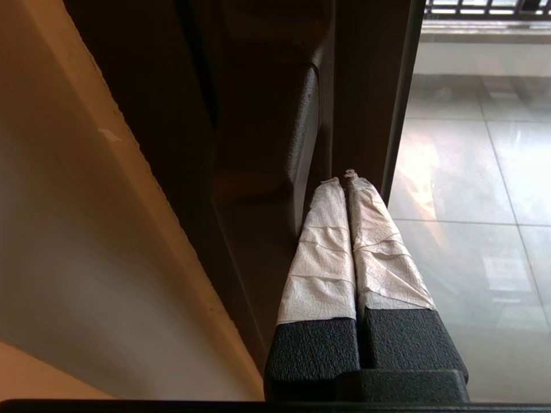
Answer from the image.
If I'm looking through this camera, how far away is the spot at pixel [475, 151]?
1.558 meters
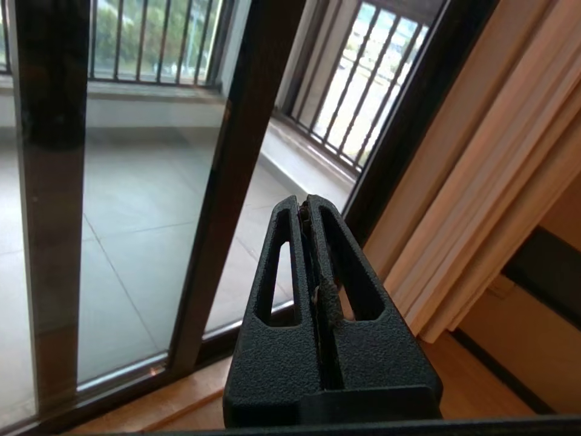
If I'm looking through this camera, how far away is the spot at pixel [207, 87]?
0.560 meters
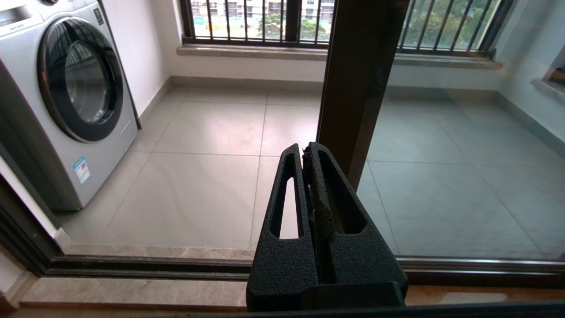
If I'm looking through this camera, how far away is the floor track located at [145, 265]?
1.040 meters
